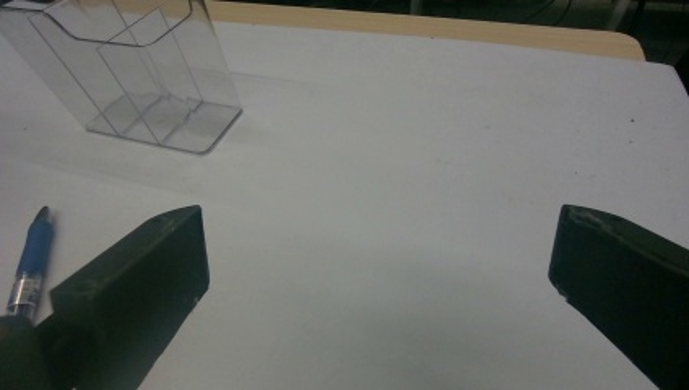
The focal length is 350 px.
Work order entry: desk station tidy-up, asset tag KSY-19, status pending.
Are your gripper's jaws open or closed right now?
They are open, with a wide gap between them.
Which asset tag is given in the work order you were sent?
KSY-19
For the log: distance between pixel (x=203, y=25) and the pen seen at (x=26, y=262)?
6.9 inches.
What's the depth to pixel (x=566, y=99)?
10.6 inches.
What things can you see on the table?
A clear plastic holder and a blue pen.
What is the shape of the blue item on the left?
Long and thin, with a tapered end.
